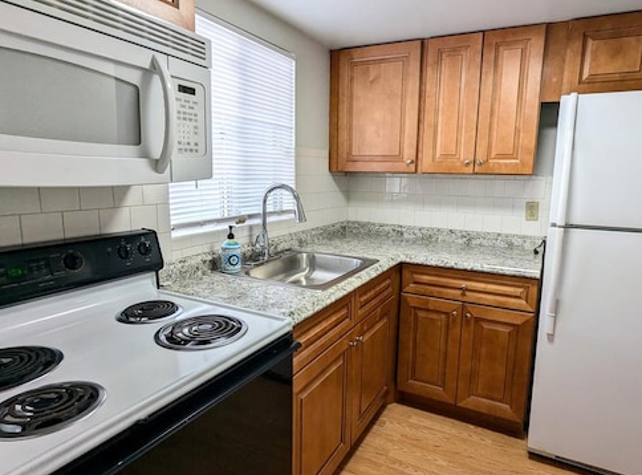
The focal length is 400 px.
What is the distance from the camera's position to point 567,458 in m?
1.83

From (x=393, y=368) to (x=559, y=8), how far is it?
2.02 metres

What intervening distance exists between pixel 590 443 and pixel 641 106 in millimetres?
1473

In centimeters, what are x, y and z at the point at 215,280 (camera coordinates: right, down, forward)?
(-43, 18, 165)

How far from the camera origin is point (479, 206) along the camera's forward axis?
8.16ft

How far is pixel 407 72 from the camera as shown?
91.6 inches

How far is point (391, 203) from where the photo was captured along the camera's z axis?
276 centimetres

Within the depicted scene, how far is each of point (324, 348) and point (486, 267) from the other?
97 centimetres

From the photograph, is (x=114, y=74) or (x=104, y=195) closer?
(x=114, y=74)

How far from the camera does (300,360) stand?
53.5 inches

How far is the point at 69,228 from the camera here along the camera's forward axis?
4.12ft

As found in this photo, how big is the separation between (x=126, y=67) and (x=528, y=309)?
1.92 m

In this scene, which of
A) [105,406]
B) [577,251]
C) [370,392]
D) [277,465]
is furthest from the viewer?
[370,392]

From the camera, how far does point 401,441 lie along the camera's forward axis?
2.05 meters

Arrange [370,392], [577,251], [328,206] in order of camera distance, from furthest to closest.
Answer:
[328,206] > [370,392] > [577,251]

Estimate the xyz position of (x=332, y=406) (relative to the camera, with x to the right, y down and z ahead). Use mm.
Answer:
(51, 688, 1629)

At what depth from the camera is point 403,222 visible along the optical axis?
273 centimetres

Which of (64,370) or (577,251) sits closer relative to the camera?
(64,370)

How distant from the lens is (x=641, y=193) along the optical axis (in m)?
1.51

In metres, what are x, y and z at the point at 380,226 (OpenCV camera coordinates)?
(0.42, -0.08, 2.79)

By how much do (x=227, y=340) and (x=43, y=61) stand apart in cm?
74

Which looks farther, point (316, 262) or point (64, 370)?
point (316, 262)

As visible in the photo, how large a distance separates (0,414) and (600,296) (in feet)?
6.48
